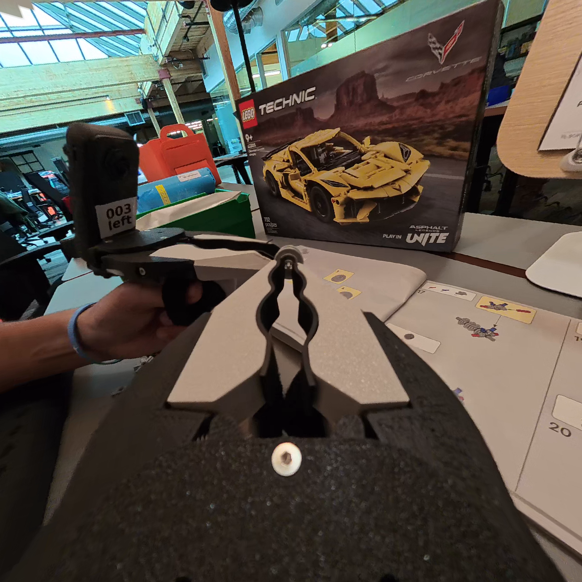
Looking through the camera, the point at column 308, row 249 is about 47 cm away.
A string stretched from the point at column 164, row 186 to the point at column 422, row 109 would measure 110 cm.
Relative to the camera, the point at column 141, row 419 sits at a depth of 6 cm.
Along the camera's viewing axis, the point at column 29, row 341 is 23 cm out.
A string stretched from the point at column 276, row 94 to the point at column 308, row 249 would measure 26 cm.
